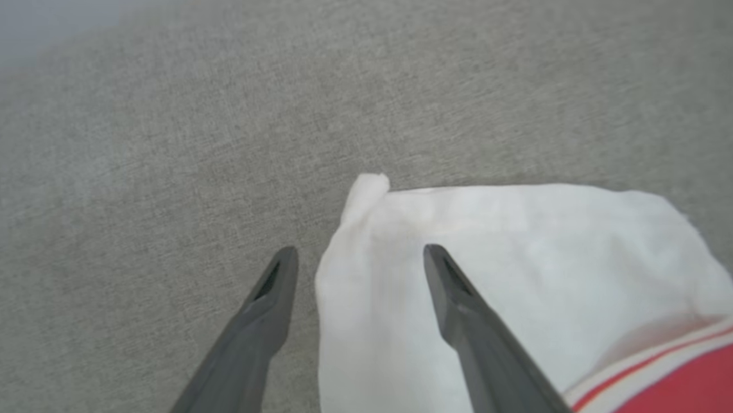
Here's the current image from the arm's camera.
The surface at column 372, row 151 lies at roughly 162 millimeters from the camera.
Measured from the camera, the surface at column 388, row 365 is 138 millimeters away.
The surface at column 627, row 11 appears at a camera distance of 172 millimeters.
The distance between the lens and the surface at column 396, row 13 is 176 millimeters.
